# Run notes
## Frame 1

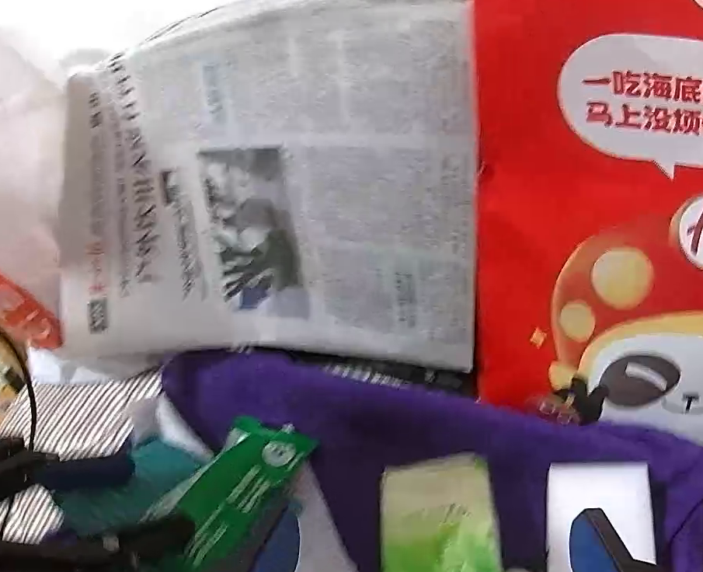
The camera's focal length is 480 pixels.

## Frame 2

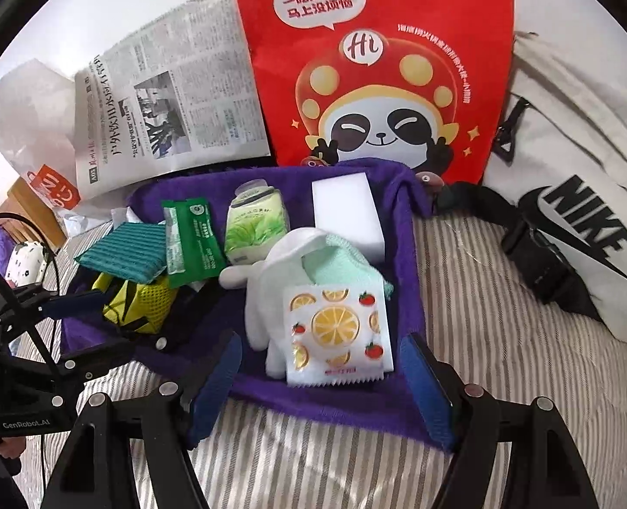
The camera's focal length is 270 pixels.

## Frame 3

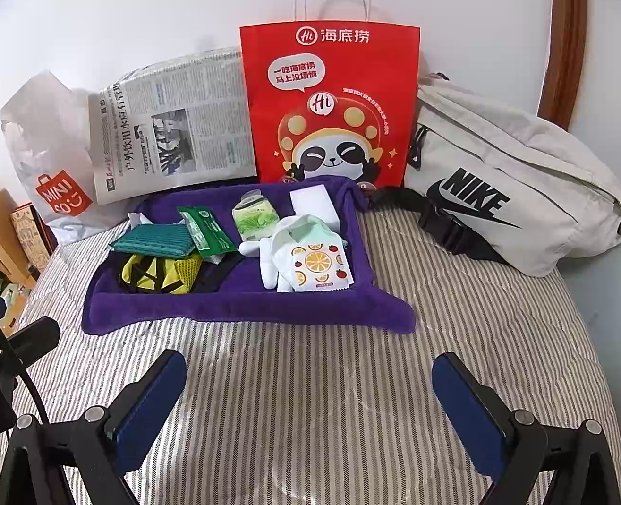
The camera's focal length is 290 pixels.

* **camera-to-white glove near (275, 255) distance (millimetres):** 319
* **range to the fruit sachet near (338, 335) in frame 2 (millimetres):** 152
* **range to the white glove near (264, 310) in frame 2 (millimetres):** 165
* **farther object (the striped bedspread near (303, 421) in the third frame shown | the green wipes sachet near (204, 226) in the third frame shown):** green wipes sachet
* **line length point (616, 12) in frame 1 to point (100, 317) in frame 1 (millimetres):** 310
